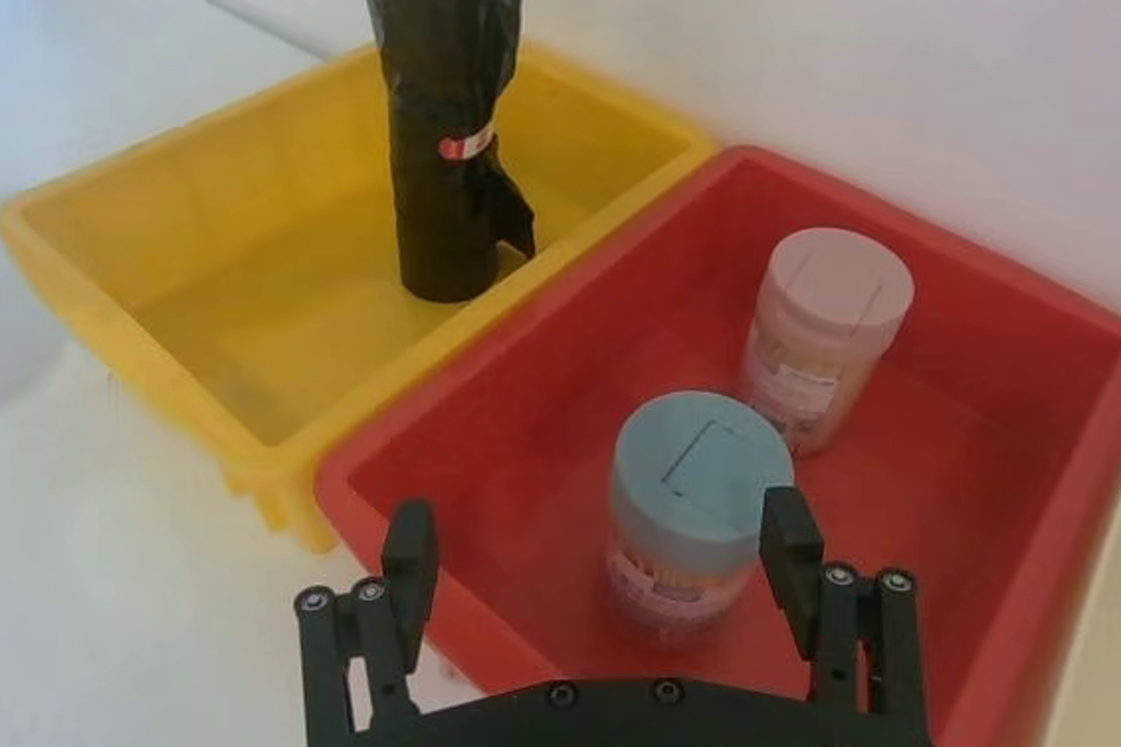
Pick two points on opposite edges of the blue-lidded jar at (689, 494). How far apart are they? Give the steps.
Real size ≈ 7.1 cm
Edges: (638, 610), (732, 398)
Apparent size = √((732 - 638)² + (610 - 398)²) = 232 px
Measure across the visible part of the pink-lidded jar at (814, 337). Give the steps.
Real size ≈ 4.7 cm
Edges: (756, 306), (875, 369)
Apparent size = √((875 - 756)² + (369 - 306)²) = 135 px
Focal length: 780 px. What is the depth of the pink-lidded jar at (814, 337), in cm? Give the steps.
Distance = focal length × real size / apparent size = 780 × 4.7 / 135 = 27.2 cm
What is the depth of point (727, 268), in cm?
37.3
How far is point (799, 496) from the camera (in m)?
0.169
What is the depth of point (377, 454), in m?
0.230
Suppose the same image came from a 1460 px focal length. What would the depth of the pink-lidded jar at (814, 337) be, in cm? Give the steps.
Distance = focal length × real size / apparent size = 1460 × 4.7 / 135 = 50.8 cm
